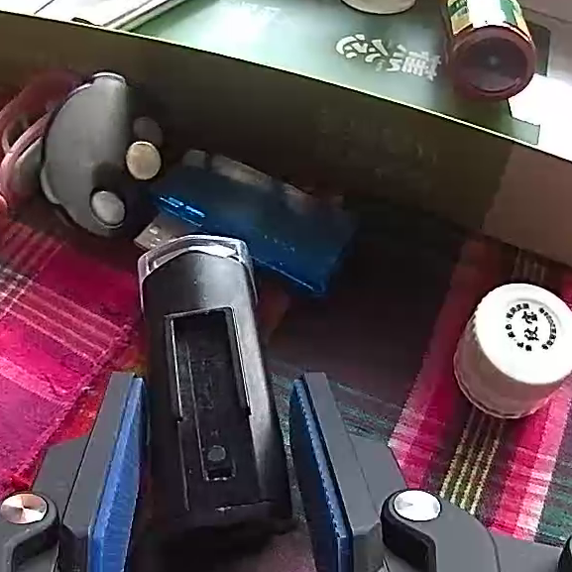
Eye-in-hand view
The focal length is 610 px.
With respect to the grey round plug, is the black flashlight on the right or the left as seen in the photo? right
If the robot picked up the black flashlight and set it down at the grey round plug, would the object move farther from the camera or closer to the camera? farther
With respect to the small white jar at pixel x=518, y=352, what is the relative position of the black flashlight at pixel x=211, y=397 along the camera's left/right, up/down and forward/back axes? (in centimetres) 6.6 centimeters to the left, 0.4 centimeters down, 0.9 centimeters back
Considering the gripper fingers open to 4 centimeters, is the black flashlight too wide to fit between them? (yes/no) no
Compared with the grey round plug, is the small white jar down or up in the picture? down
